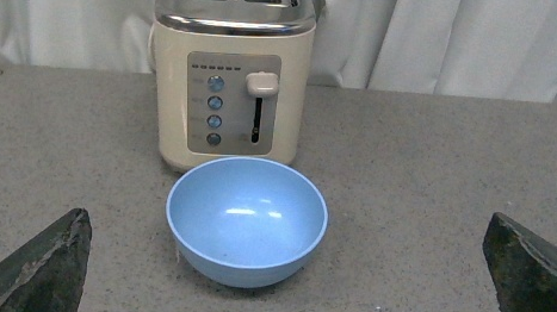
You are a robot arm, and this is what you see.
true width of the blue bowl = 13.0 cm
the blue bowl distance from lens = 46.3 cm
